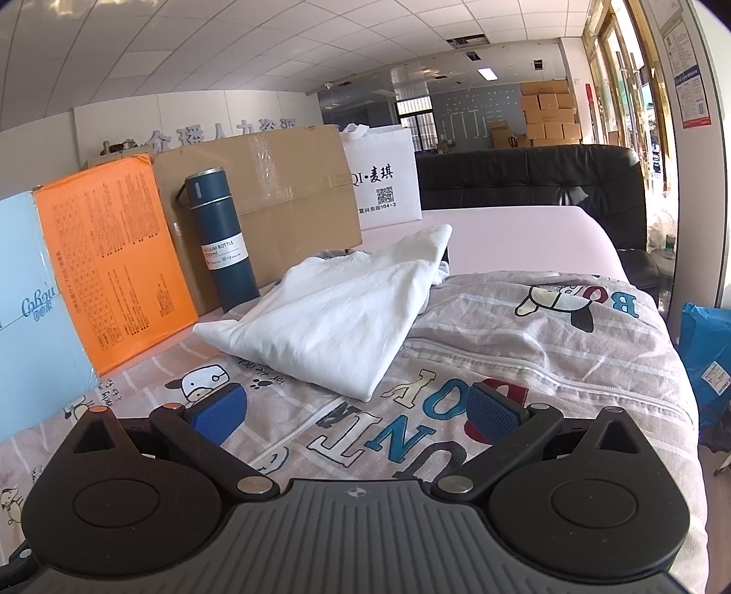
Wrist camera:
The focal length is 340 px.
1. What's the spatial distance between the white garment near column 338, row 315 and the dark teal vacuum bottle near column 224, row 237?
The distance is about 10.2 in.
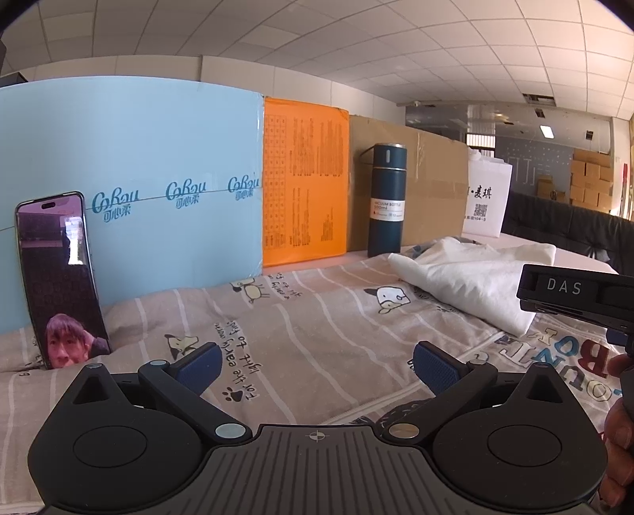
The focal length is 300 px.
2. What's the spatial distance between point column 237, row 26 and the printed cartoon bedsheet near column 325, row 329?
The distance is about 143.7 in.
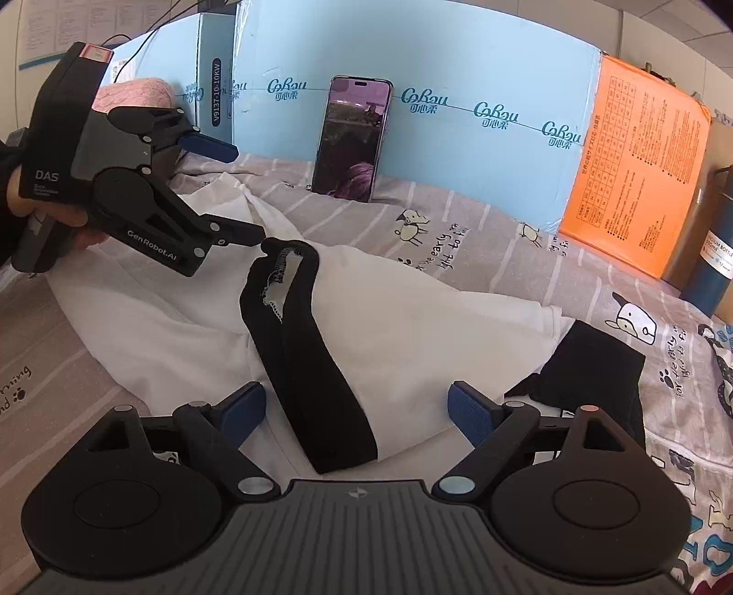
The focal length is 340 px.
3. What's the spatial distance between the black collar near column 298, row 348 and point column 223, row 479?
The distance is about 3.9 in.
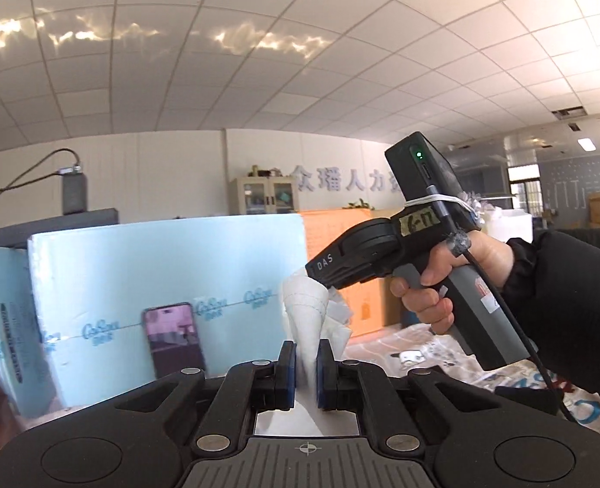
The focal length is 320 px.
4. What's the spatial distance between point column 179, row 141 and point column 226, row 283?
The distance is about 162.5 in.
